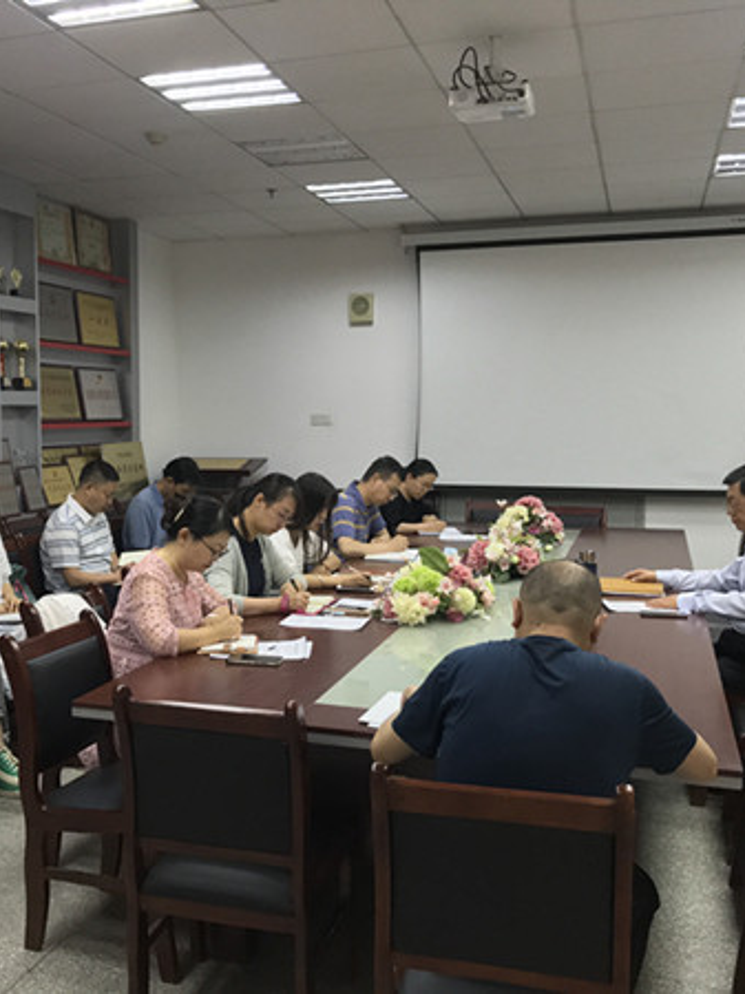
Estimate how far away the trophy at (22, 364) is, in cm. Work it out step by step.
Edges: (23, 339), (23, 390)
Actual span ≈ 31.4 cm
Span in pixels = 390 - 339 = 51 px
Focal length ≈ 1070 px
Distance from the camera = focal length × actual span / span in pixels = 1070 × 31.4 / 51 = 658.8 cm
